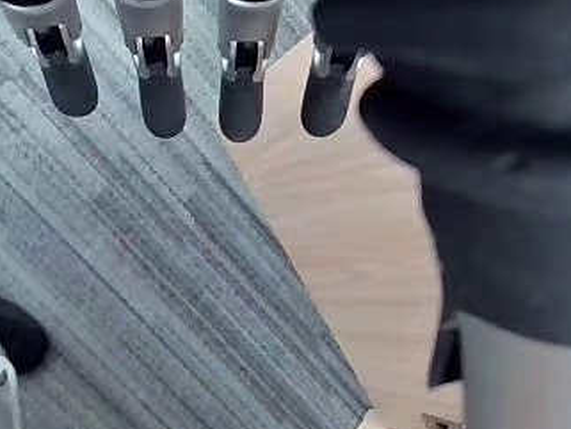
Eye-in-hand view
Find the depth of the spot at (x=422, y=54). Approx. 51 mm.
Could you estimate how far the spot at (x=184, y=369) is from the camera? Approx. 605 mm.
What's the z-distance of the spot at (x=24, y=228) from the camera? Approx. 536 mm.
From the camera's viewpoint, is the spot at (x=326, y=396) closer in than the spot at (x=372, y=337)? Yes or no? No.
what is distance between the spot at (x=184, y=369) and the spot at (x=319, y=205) Approx. 249 mm.
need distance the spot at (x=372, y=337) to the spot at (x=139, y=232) Approx. 283 mm.
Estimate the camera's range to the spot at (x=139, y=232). Approx. 600 mm.
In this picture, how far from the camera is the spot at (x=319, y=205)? Approx. 533 mm.
